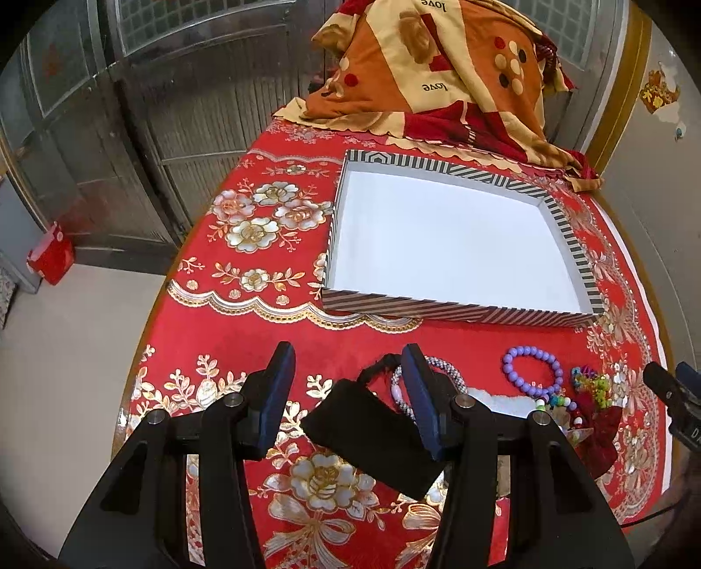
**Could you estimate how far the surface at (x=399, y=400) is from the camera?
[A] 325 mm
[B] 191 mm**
[B]

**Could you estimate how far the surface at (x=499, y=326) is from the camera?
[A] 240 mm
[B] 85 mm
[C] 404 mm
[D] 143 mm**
[A]

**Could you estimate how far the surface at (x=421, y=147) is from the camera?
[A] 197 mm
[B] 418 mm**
[B]

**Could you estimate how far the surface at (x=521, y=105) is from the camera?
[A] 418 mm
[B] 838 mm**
[A]

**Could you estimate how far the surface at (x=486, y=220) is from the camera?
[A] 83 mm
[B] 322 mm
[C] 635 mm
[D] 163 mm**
[B]

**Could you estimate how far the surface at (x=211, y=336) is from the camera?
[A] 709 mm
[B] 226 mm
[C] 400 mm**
[B]

